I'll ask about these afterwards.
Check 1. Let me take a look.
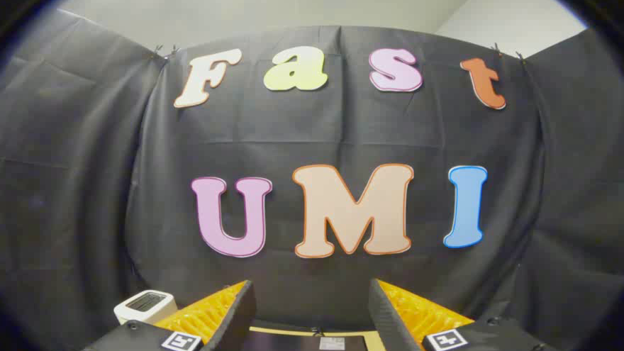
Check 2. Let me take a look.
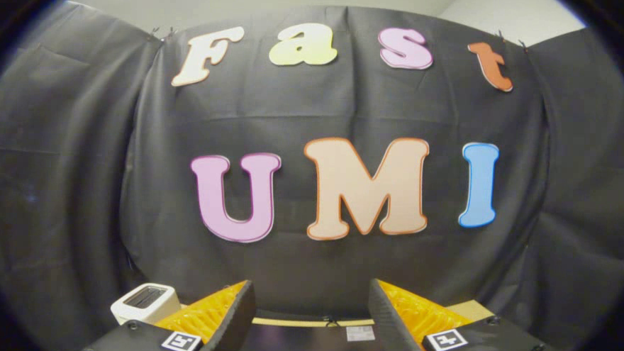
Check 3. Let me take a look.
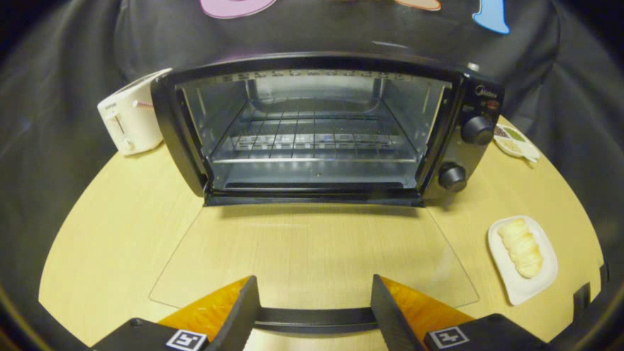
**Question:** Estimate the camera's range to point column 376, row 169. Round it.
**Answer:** It's about 29 cm away.

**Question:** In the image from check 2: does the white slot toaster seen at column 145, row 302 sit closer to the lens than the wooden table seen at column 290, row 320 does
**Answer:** Yep

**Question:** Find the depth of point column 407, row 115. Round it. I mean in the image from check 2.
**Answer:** 65 cm or so.

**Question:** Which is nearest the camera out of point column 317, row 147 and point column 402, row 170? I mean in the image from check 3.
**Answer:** Should be point column 402, row 170.

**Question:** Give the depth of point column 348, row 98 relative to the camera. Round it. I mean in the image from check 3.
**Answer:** Maybe 42 cm.

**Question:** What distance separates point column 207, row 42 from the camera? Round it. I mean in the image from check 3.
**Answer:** 56 cm from the camera.

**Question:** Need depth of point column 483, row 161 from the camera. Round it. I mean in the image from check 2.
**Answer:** 62 cm from the camera.

